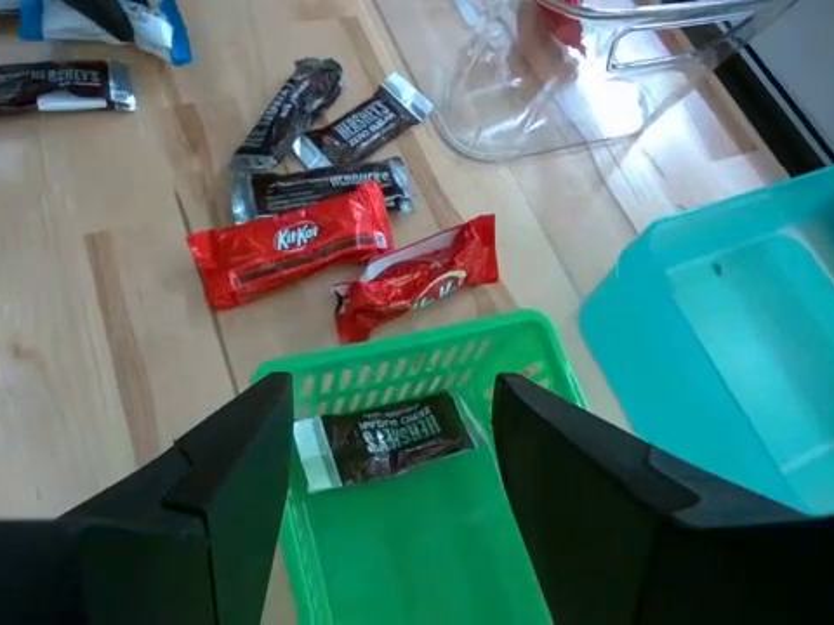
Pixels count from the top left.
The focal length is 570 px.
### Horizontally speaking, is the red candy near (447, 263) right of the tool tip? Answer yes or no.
yes

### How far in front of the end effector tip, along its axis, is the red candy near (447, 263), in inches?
Approximately 5.9 in.

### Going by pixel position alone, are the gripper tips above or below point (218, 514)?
The gripper tips appear above point (218, 514) in the photo.

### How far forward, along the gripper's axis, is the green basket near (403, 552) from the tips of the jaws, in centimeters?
Estimated 7.8 cm.

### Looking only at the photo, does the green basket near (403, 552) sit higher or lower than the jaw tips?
In the photo, the green basket near (403, 552) appears lower than the jaw tips.

